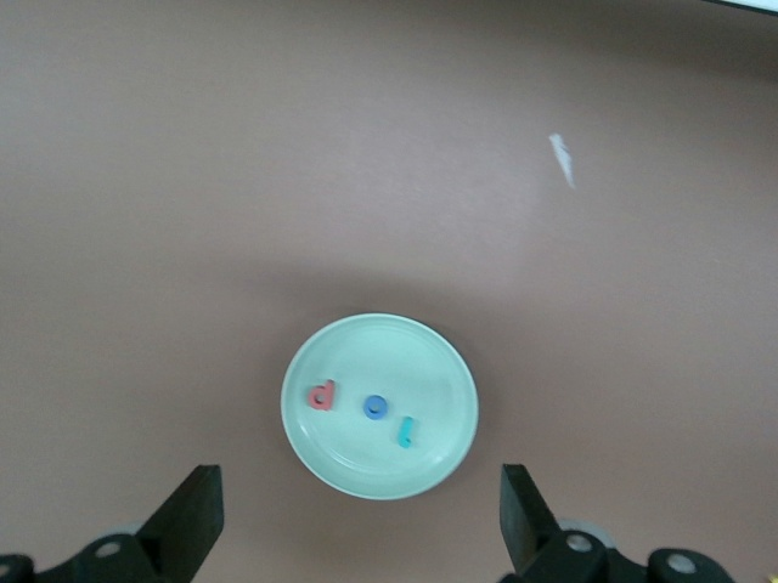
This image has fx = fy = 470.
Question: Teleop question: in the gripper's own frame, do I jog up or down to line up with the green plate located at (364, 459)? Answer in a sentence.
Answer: In the gripper's frame, pointing straight at the green plate located at (364, 459) requires the gripper to move down.

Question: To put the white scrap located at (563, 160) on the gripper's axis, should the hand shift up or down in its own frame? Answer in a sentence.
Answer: In the gripper's frame, pointing straight at the white scrap located at (563, 160) requires the gripper to move up.

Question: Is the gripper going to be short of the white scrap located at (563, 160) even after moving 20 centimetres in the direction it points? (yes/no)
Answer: Yes.

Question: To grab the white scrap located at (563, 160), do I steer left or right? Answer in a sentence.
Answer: To bring the tool in line with the white scrap located at (563, 160), nudge it right.

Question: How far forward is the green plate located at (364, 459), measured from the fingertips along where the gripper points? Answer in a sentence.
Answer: The fingertips would draw level with the green plate located at (364, 459) after a forward move of 33 centimetres.

